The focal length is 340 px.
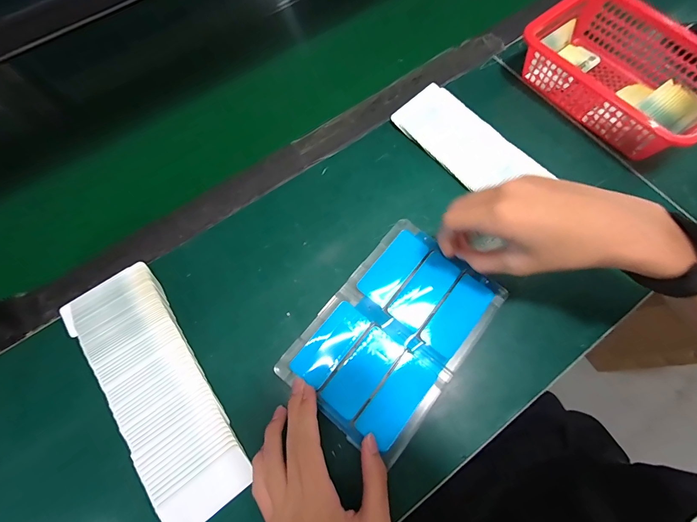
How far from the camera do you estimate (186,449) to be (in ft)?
0.99

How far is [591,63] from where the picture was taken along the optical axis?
438 millimetres

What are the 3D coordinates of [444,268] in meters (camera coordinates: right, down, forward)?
(0.099, 0.007, 0.343)

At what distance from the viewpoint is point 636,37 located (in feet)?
1.36

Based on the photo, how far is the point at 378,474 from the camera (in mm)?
271

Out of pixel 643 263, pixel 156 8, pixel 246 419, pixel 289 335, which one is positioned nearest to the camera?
pixel 643 263

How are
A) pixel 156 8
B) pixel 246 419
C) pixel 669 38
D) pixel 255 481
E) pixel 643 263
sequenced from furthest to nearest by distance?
pixel 156 8 > pixel 669 38 > pixel 246 419 > pixel 255 481 > pixel 643 263

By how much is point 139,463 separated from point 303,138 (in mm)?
380

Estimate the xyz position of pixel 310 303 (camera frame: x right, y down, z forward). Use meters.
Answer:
(-0.040, 0.045, 0.360)

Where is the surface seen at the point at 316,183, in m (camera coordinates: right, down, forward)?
(-0.038, -0.094, 0.404)

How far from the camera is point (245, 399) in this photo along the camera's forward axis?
324mm

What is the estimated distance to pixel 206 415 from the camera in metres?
0.31

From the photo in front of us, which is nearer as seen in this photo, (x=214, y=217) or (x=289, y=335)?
(x=289, y=335)

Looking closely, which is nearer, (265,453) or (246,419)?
(265,453)

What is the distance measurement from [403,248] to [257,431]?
22.7 cm

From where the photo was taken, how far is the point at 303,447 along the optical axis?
0.27 meters

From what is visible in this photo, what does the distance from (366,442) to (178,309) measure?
0.759 ft

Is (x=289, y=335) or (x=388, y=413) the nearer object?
(x=388, y=413)

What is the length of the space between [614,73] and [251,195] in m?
0.51

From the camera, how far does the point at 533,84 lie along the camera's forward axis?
17.02 inches

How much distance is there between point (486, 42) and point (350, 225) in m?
0.34

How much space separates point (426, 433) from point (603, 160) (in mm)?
381

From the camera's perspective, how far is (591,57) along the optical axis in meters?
0.44
